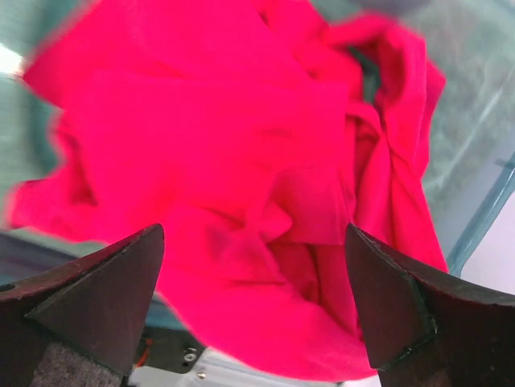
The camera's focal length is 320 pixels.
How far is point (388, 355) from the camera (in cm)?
9.5
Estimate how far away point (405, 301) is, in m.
0.083
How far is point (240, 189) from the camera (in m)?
0.208
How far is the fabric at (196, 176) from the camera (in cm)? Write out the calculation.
Real span ≈ 23.6 cm
Edge pixels: (61, 160), (425, 204)
Span in pixels = √((425 - 61)² + (204 - 160)²) = 367 px
Depth = focal length × real span / span in pixels = 320 × 23.6 / 367 = 20.6 cm
